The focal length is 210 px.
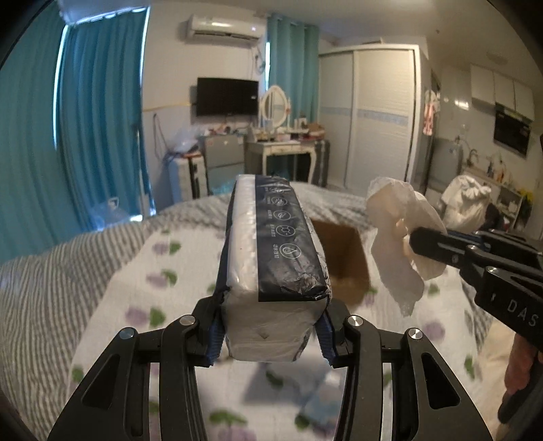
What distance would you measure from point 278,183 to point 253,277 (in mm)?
90

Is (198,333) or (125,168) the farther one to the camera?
(125,168)

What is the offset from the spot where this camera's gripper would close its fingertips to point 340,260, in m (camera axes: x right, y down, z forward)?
(0.161, 0.037, 0.318)

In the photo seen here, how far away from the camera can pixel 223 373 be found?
243 mm

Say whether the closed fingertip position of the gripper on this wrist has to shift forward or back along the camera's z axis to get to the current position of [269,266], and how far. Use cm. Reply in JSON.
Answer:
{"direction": "back", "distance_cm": 4.4}

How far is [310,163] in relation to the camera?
96.82 inches

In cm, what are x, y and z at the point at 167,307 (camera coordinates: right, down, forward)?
(-17.6, 13.7, 31.6)

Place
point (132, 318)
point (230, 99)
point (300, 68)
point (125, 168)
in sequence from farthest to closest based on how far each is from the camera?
point (300, 68)
point (230, 99)
point (125, 168)
point (132, 318)

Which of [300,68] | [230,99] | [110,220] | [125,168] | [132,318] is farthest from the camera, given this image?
[300,68]

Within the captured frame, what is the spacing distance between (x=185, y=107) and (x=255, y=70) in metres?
0.95

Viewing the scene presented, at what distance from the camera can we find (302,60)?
6.793 ft

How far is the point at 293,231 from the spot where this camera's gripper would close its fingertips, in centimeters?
4.2

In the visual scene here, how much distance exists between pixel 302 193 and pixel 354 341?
0.74 meters

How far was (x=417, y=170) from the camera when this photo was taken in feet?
6.39

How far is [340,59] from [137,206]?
3.00m

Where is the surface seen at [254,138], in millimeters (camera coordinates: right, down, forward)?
(-160, -960, 2097)

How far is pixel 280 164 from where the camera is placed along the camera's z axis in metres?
2.58

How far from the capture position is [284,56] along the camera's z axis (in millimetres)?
1946

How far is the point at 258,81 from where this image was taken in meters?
1.98

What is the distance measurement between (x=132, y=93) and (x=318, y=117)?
238.3 cm

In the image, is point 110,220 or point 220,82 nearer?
point 110,220

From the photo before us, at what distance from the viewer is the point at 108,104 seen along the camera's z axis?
1265mm

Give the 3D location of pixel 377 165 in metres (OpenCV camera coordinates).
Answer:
(1.267, -0.735, 2.132)

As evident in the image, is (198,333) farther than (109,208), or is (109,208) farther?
(109,208)

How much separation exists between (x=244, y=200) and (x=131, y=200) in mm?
2194

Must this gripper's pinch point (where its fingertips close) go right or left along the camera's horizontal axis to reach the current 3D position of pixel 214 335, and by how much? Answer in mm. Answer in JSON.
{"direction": "left", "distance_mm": 21}

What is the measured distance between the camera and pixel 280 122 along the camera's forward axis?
234.3cm
